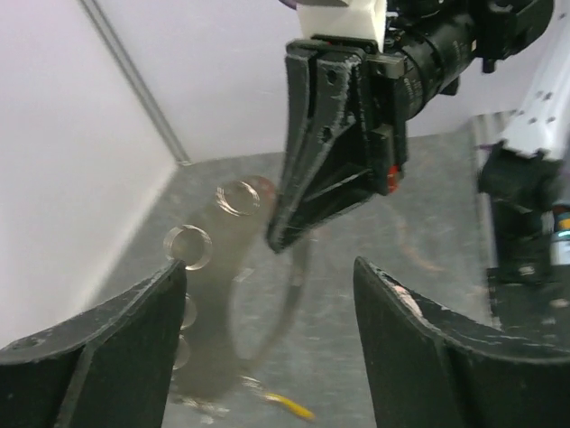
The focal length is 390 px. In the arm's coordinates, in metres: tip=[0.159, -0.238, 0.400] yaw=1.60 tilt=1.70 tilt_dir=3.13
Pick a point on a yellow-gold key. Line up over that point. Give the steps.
Yellow-gold key: at (297, 410)
Where the gripper would land: below the image
Gap right in the image ≈ -0.100 m
Gap up in the image ≈ 0.102 m
Image right, in the arm's axes = (cos(yaw), sin(yaw)) = (cos(1.60), sin(1.60)) = (-0.029, 1.000)
Image up, in the arm's axes = (-sin(yaw), cos(yaw)) = (-1.000, -0.029)
Move = gap right × image right + gap up × image up = -0.100 × (-0.029, 1.000) + 0.102 × (-1.000, -0.029) = (-0.099, -0.103) m
New position = tip + move = (0.159, -0.238) + (-0.099, -0.103) = (0.060, -0.341) m
Distance to move = √((-0.099)² + (-0.103)²) = 0.143 m
Lined up to begin with (within 0.02 m)? 0.143 ≥ 0.02, so no
